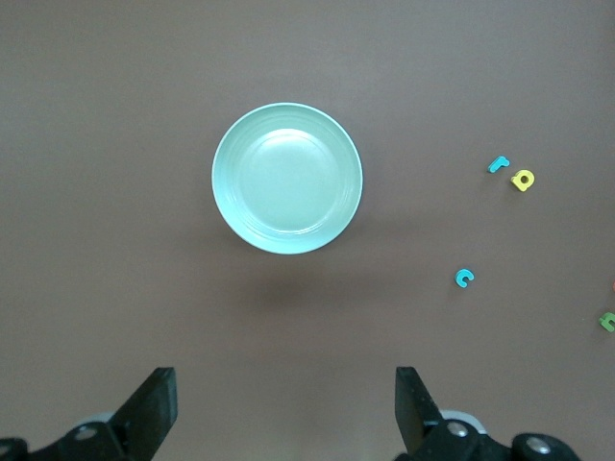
Let me know the depth of the green plate seen at (288, 178). Report lengths in cm. Round it. Spell it out.
=> Fifty-one centimetres.
dist the green plate seen at (288, 178) to point (22, 249)? Report lengths in cm. Round it. Spell it out.
=> Forty-one centimetres.
How far away from the viewer does point (22, 249) sit? Report lengths in cm. Round it. Spell it out.
=> Fifty-four centimetres.
In this picture, how far from the camera is point (589, 264)? Report lengths in cm. Round it. Spell it out.
=> Fifty-three centimetres.
How far is point (154, 316) from me, looking through this camera? Report lengths in cm. Round it. Spell it out.
=> Fifty-six centimetres.
how far apart point (589, 264) and point (578, 229)
Report lengths in cm. Round it. Spell it out.
=> Six centimetres.
